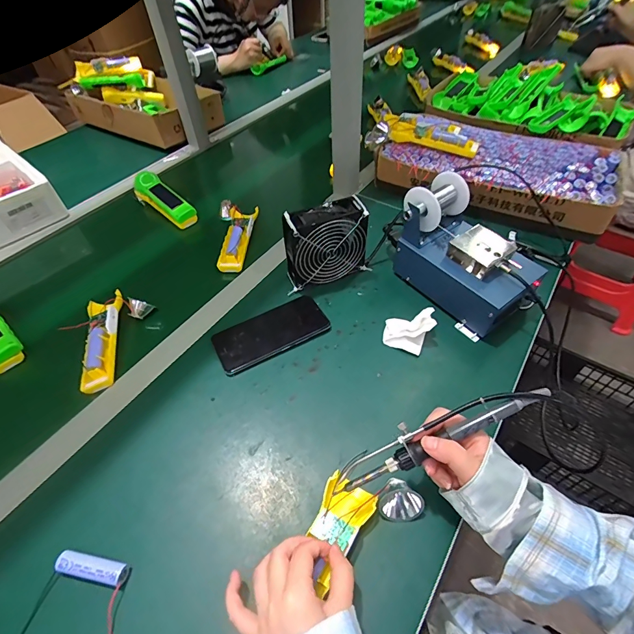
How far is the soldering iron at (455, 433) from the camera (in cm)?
33.6
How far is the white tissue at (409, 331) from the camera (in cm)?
51.1
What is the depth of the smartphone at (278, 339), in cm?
53.0
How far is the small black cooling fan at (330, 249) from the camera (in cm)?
56.2
